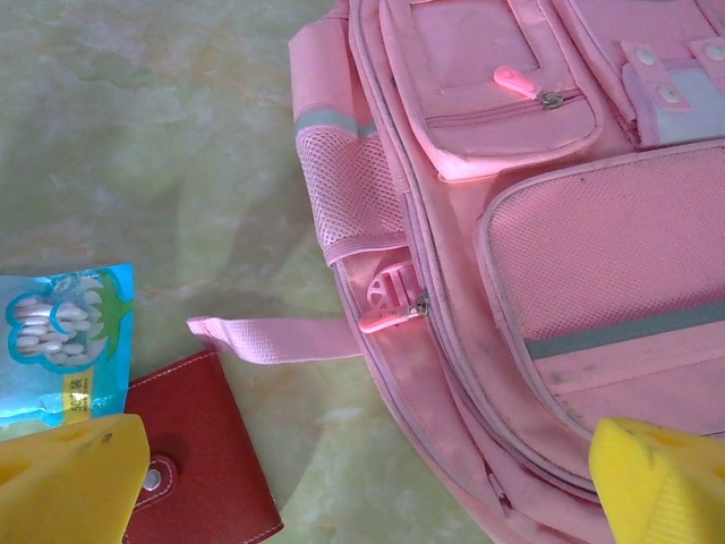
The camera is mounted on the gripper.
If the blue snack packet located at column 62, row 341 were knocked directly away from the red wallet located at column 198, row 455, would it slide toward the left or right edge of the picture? left
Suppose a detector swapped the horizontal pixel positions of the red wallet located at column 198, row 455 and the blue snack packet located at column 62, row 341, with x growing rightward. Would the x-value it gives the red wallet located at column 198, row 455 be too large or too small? too small
